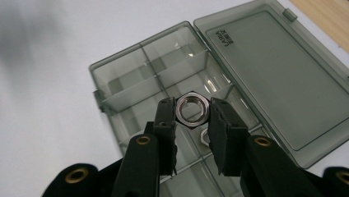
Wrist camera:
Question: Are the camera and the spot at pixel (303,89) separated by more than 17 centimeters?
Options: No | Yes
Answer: Yes

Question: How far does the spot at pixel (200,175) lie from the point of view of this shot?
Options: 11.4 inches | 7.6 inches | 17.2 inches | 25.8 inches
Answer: 7.6 inches

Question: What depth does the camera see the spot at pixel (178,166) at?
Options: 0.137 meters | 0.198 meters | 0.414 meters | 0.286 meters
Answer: 0.198 meters

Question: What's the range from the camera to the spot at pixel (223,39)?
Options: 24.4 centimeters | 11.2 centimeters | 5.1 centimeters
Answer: 24.4 centimeters

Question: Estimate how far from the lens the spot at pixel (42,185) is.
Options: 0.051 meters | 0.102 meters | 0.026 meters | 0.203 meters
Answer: 0.203 meters

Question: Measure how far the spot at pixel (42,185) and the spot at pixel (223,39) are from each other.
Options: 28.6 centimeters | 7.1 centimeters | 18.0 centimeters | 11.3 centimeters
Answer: 28.6 centimeters

